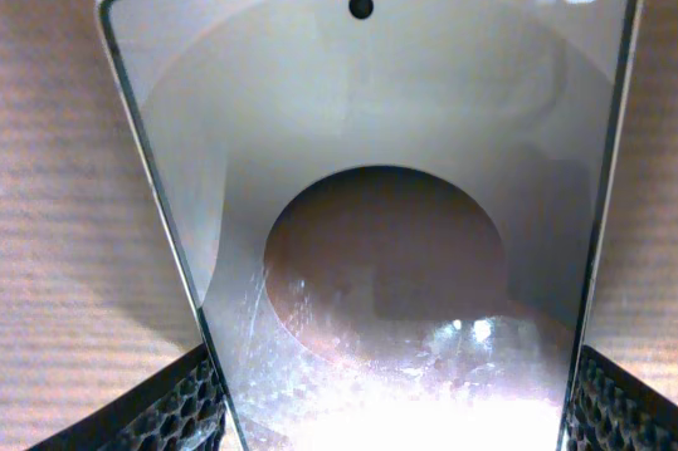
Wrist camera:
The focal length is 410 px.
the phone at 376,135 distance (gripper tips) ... 5.5 cm.
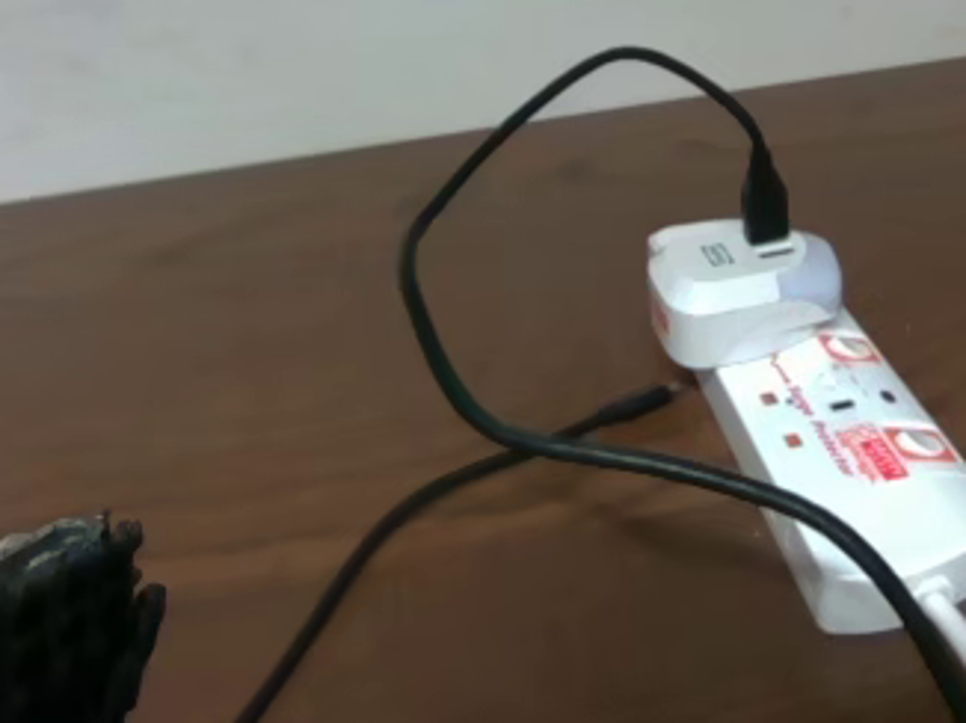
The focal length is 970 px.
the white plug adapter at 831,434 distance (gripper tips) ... 22.0 cm.
